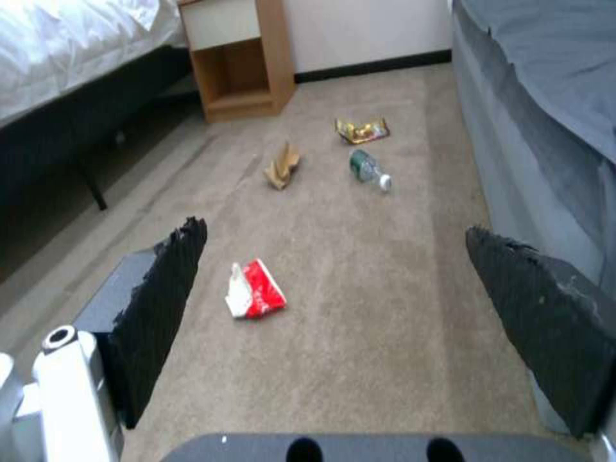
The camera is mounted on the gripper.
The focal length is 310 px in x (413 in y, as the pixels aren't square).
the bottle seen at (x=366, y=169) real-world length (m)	0.15
